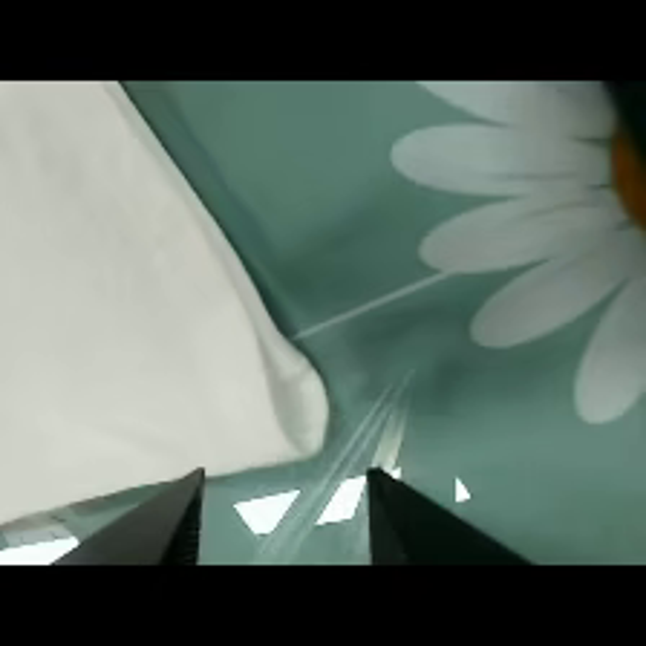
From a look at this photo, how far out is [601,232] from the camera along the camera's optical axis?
0.138 meters

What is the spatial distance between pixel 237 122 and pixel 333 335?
63 mm

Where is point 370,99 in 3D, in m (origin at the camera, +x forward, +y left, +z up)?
(0.147, -0.020, 0.058)

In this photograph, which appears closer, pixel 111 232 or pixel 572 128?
pixel 572 128

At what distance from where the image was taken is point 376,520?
0.182 meters

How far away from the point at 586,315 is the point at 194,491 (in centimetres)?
10.5

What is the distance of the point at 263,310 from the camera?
0.639 feet

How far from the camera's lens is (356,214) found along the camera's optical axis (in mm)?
164

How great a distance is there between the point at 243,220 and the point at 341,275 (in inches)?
1.24

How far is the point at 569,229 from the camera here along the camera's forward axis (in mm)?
141

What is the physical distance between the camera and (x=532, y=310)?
155mm

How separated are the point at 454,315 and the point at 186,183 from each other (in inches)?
3.24

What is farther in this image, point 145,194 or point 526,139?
point 145,194

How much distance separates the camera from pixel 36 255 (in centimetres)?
23.3

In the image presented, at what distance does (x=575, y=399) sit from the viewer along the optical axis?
0.162 meters

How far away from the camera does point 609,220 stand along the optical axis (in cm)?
13.6

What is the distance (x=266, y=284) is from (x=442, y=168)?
0.204 ft

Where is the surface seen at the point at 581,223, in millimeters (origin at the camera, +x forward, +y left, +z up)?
(139, -63, 28)

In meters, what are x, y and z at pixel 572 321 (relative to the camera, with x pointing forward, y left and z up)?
(0.152, -0.067, 0.009)

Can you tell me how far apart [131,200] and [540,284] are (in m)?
0.119
